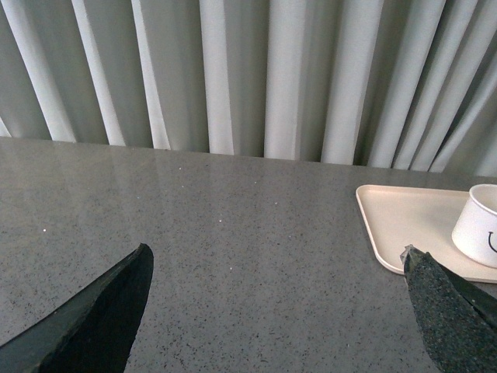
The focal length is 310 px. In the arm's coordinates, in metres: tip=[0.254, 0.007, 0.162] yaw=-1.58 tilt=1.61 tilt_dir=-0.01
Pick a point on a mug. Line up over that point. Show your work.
Mug: pixel (475, 229)
Spot straight below the gripper: below the picture
Offset right in the picture ≈ 0.295 m
Offset up in the picture ≈ 0.253 m
Picture right, in the arm's axes = (cos(yaw), sin(yaw)) = (cos(-1.58), sin(-1.58)) = (-0.009, -1.000)
Picture up, in the arm's axes = (-sin(yaw), cos(yaw)) = (1.000, -0.009)
Move = offset right · picture right + offset up · picture up = 0.295 · (-0.009, -1.000) + 0.253 · (1.000, -0.009) = (0.250, -0.297) m
Target = tip + move = (0.254, 0.007) + (0.250, -0.297) = (0.504, -0.290) m
Distance to move = √(0.250² + (-0.297)²) = 0.388 m
Lined up already (within 0.02 m)? 0.388 ≥ 0.02, so no
